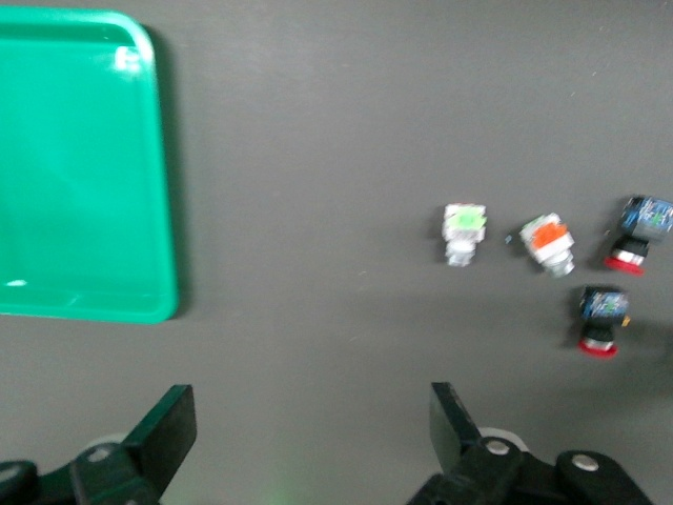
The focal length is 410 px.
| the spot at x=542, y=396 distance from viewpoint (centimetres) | 50.7 |
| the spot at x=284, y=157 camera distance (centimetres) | 44.1 |
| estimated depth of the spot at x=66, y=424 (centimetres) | 58.2 |
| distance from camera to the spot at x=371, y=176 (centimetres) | 44.0 |
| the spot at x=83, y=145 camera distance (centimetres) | 45.4 |
